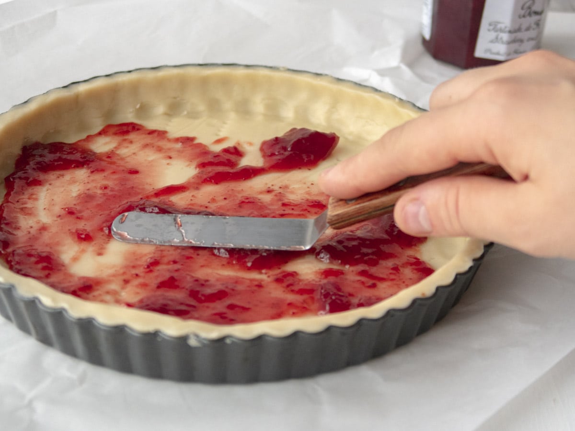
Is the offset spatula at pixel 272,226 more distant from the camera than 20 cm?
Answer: yes
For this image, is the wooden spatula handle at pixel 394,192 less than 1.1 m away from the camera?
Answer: yes
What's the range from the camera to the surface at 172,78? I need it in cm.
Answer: It's roughly 60.7 cm from the lens.
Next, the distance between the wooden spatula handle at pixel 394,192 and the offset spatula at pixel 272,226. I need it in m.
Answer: roughly 0.066 m
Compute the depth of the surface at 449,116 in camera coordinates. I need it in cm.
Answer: 40.2 cm or so.
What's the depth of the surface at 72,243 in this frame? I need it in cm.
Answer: I'd estimate 48.3 cm.
